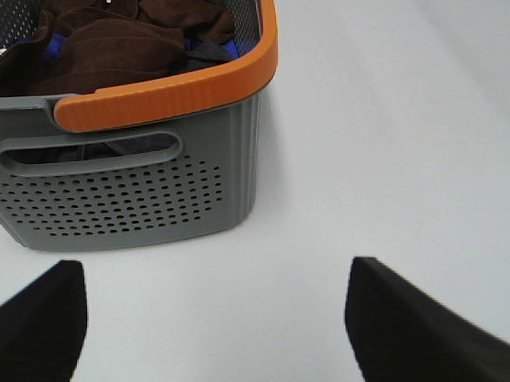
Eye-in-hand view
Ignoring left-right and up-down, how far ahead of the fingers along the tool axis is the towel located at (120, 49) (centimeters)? approx. 32 cm
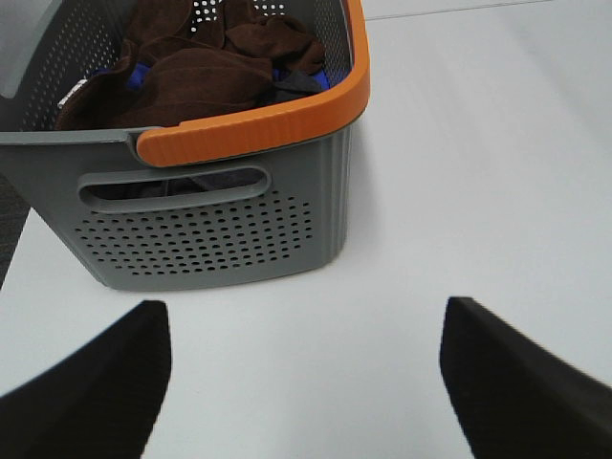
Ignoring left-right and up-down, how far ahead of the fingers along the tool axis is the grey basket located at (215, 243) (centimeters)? approx. 22 cm
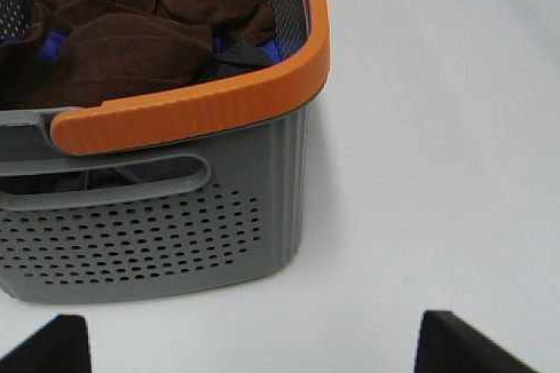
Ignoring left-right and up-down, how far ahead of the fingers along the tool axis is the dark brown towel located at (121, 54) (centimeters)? approx. 32 cm
